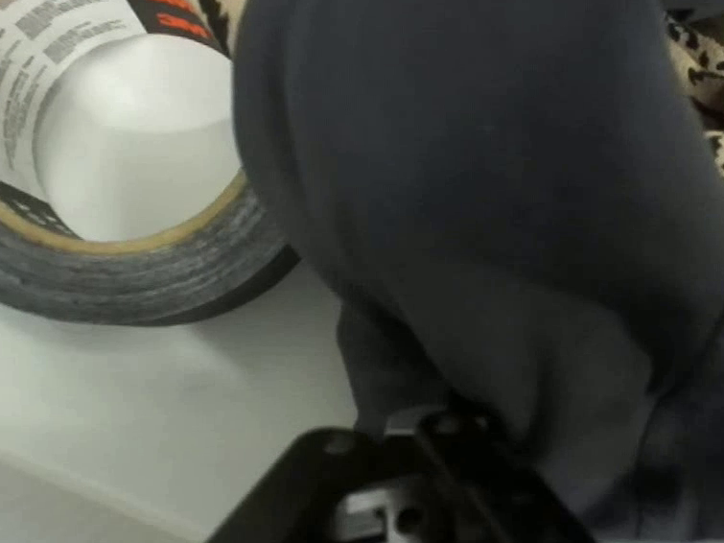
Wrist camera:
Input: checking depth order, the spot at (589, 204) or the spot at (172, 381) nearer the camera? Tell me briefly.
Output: The spot at (589, 204), it seems.
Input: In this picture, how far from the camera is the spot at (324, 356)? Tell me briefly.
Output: 241 mm.
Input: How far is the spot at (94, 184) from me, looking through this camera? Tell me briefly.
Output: The depth is 247 mm.
